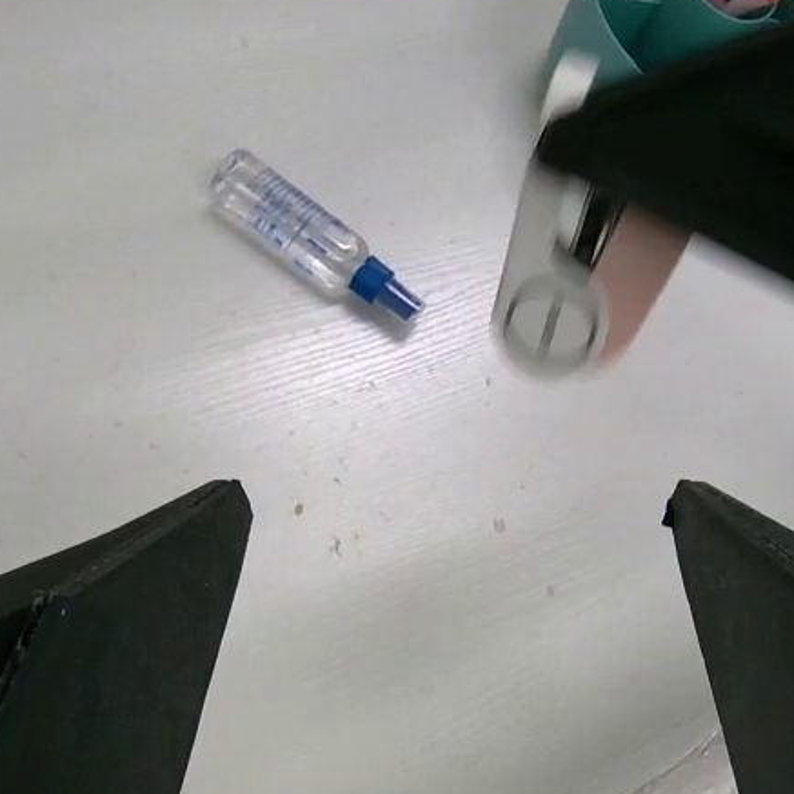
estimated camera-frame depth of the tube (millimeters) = 382
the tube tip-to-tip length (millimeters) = 129
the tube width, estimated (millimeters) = 39
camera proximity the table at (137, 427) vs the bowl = table
